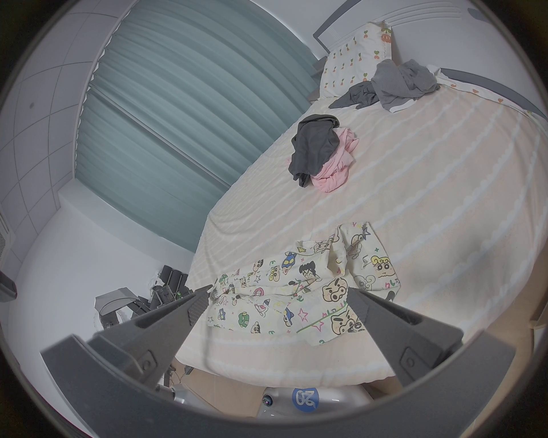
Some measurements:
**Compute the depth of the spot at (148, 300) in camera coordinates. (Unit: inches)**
That's 64.0 in.

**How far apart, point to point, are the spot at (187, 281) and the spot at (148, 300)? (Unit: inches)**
Straight line: 60.1 in.

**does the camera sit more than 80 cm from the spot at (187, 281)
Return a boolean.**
true

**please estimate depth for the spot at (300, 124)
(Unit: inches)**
19.0 in.

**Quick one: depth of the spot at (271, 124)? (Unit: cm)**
Close to 137.1 cm.

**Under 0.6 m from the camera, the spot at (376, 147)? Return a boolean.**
true

